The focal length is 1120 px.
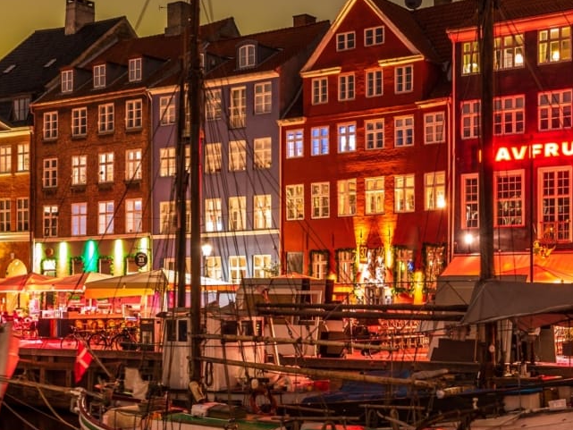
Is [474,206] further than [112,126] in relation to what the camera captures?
No

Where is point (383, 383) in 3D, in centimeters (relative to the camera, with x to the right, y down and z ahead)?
(232, 407, 2703)

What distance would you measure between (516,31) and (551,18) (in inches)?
79.3

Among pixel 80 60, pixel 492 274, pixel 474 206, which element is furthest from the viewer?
pixel 80 60

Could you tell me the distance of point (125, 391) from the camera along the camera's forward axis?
3088cm

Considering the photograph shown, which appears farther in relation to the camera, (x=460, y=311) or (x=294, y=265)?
(x=294, y=265)

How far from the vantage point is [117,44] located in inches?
2585

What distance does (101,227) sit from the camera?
60.6 m

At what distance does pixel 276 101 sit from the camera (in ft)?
174

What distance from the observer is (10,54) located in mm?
73430

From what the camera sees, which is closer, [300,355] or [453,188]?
[300,355]

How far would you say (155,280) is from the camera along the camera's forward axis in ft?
141

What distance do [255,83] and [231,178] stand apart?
467cm

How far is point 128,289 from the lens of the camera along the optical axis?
4375cm

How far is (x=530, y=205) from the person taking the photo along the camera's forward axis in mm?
34683

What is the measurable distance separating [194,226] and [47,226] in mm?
35564

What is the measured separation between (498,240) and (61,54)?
3538 cm

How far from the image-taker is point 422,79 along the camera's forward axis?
4639 centimetres

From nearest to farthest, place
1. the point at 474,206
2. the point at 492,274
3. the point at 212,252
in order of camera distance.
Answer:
the point at 492,274
the point at 474,206
the point at 212,252

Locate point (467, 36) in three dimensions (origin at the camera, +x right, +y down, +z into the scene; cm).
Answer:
(709, -707, 4375)

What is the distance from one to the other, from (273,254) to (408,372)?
24.7 m

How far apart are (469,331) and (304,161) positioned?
2405 centimetres

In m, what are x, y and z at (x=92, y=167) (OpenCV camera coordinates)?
(-10.12, -2.52, 61.64)
